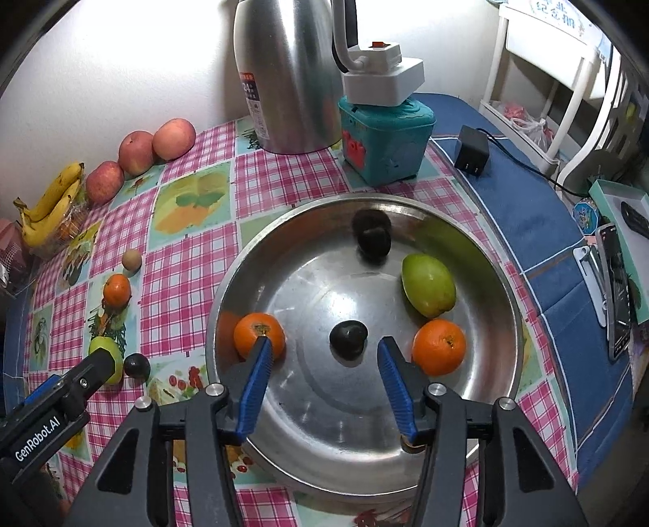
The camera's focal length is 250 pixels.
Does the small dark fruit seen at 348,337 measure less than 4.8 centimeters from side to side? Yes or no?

yes

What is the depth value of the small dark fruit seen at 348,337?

approximately 16.7 centimeters

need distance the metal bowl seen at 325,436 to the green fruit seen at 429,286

approximately 13.1 centimeters

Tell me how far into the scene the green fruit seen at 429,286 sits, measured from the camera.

approximately 16.5 centimeters

